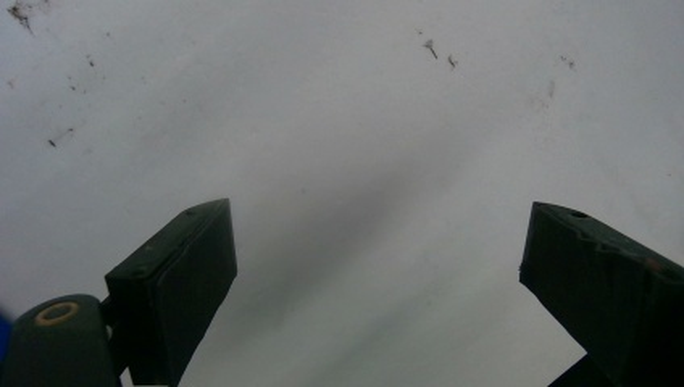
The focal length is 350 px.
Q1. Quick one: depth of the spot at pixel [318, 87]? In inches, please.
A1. The depth of the spot at pixel [318, 87] is 5.3 in.

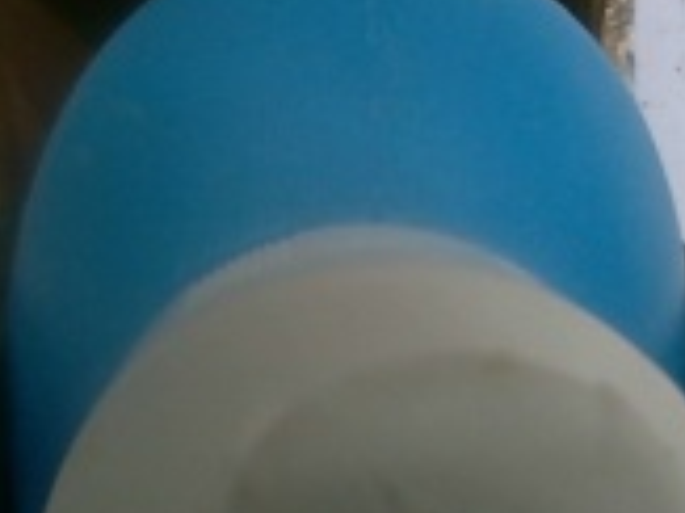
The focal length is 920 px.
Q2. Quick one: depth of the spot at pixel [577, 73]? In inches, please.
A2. The depth of the spot at pixel [577, 73] is 3.4 in.

